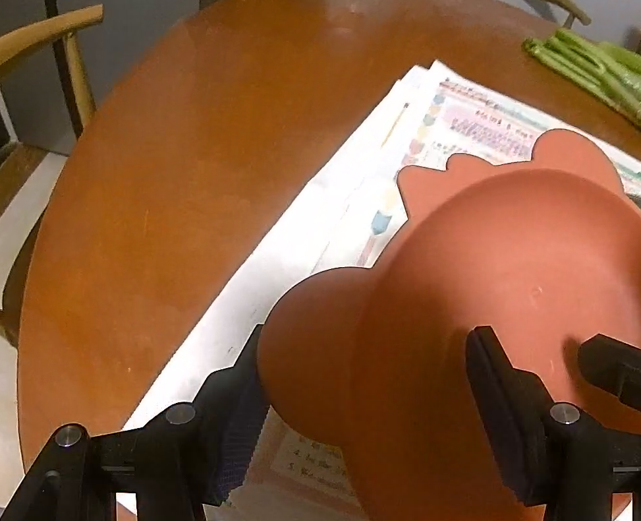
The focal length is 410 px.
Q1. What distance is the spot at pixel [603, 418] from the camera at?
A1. 11.9 centimetres

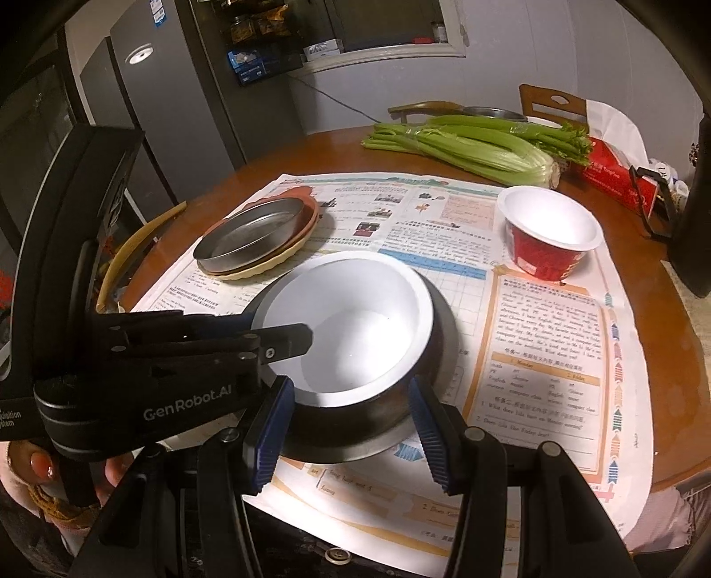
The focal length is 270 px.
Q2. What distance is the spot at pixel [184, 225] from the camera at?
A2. 45.7 centimetres

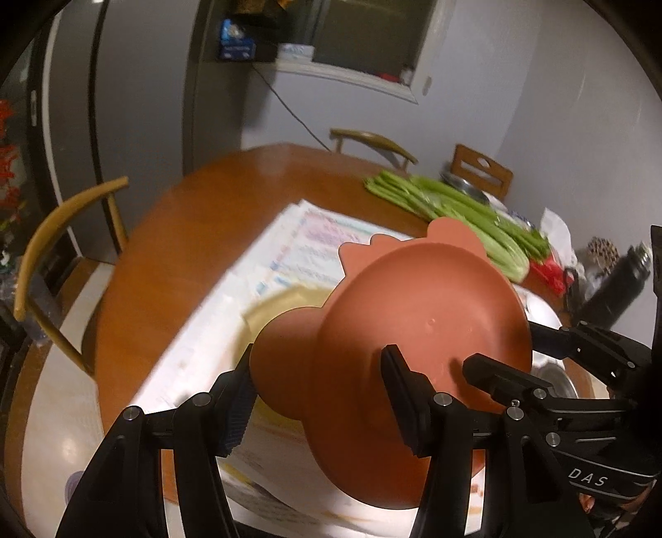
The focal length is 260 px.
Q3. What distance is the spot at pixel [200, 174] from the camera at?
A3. 44.8 centimetres

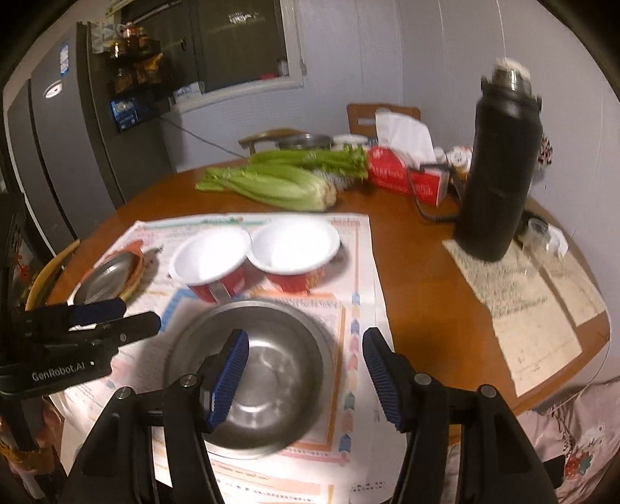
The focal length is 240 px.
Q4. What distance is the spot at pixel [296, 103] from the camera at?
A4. 115.2 centimetres

